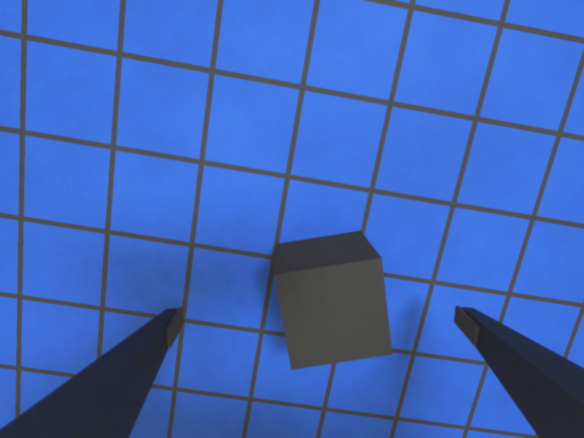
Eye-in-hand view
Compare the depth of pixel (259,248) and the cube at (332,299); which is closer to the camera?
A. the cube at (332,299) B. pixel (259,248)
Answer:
A.
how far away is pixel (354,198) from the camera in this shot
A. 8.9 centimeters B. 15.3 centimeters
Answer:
B.
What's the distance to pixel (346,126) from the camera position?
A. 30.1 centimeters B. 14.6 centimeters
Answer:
B.
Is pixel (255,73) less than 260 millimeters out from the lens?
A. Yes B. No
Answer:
A.
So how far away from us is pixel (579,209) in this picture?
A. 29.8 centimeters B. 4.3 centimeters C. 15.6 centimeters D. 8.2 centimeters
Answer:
C.
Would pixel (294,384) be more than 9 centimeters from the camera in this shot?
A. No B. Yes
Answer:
B.
